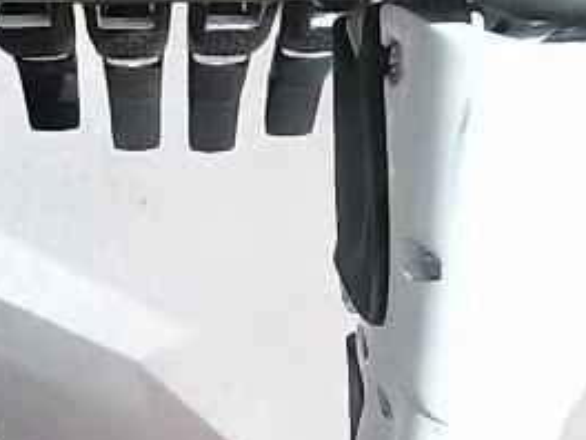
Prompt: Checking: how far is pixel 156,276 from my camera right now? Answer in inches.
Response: 27.9 in

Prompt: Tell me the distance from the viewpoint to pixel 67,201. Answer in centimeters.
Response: 63.6 cm

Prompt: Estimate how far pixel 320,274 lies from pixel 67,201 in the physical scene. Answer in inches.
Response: 13.6 in

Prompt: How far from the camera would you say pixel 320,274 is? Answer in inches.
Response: 34.4 in

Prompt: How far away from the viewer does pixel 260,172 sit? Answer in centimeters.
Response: 80.6 cm

